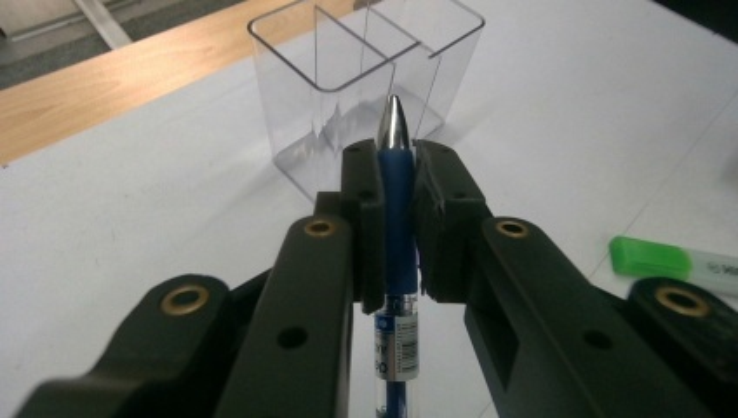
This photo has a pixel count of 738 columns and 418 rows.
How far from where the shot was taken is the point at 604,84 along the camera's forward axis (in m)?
0.339

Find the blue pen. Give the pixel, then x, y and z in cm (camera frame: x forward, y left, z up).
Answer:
[397,216], at (10.4, -0.8, -0.2)

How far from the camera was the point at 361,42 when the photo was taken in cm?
21.2

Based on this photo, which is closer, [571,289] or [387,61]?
[571,289]

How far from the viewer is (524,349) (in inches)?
2.40

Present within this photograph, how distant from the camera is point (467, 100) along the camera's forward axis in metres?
0.310

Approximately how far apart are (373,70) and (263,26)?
60 mm

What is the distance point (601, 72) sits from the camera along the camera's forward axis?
349 mm

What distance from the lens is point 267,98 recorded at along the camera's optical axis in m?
0.205

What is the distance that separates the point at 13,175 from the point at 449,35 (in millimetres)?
291

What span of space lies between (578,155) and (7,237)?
1.250ft

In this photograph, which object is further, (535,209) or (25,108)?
(25,108)

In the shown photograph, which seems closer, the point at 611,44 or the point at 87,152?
the point at 87,152

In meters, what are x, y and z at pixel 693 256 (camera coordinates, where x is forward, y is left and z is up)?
(0.235, -0.203, -0.030)

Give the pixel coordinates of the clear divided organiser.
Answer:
(366,82)

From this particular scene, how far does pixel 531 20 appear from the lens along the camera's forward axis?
382 millimetres

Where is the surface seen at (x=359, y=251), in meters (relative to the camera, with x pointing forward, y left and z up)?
(0.084, 0.002, -0.009)

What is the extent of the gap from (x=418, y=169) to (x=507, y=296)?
0.047m

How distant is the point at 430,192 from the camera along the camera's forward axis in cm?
9.1
